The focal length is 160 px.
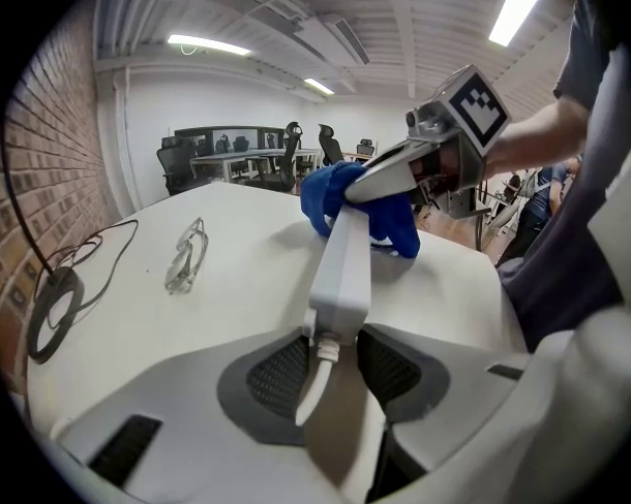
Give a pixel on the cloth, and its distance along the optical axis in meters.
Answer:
(369, 207), 0.164 meters

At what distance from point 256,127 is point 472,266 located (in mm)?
4798

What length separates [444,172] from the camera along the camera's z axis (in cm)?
11.2

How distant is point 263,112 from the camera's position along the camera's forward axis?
307.7 centimetres

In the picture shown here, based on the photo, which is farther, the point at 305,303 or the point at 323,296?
the point at 305,303

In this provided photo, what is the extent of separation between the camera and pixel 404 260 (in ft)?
0.612

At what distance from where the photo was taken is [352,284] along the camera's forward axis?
3.57 inches

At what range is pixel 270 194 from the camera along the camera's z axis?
1.239 ft

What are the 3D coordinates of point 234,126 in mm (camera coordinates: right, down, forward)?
(-1989, -2927, 2868)

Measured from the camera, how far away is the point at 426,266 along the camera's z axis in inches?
6.97

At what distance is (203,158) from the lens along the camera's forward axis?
186.8 cm

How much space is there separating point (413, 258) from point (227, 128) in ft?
14.574

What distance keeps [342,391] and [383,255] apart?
0.162 meters

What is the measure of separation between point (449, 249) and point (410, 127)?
206 millimetres

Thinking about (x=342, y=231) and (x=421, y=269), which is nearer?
(x=342, y=231)

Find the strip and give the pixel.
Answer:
[341,262]

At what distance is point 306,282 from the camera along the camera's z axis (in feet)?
0.507

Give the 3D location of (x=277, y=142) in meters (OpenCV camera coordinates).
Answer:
(-1.152, -3.165, 3.893)
